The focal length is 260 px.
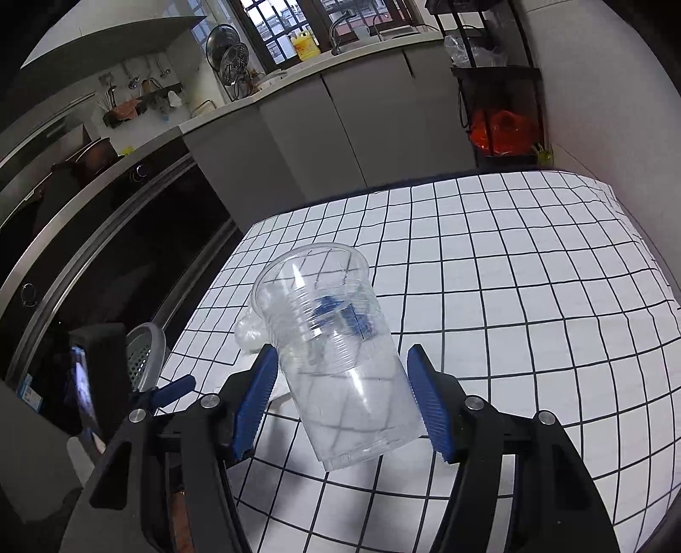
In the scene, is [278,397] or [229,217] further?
[229,217]

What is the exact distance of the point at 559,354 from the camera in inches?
6.06

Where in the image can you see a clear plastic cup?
(332,348)

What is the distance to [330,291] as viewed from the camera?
12.4 centimetres

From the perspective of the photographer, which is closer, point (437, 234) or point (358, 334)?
point (358, 334)

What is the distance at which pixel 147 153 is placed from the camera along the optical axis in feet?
1.719

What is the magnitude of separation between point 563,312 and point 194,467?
0.271m

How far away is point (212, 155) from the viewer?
2.524 feet

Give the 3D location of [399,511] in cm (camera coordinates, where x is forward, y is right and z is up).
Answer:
(12.9, 4.0, -15.2)

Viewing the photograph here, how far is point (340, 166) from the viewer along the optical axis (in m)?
1.141

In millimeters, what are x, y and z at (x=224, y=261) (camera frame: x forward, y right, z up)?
(845, -409, 103)

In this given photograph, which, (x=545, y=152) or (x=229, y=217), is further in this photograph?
(x=229, y=217)

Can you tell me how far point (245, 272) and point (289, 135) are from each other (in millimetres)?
949

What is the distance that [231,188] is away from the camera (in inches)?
34.18

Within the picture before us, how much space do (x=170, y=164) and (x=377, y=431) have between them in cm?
88.3

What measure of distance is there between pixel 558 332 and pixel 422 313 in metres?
0.134

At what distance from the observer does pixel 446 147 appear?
36.43 inches

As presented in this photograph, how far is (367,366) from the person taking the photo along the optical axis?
0.367ft
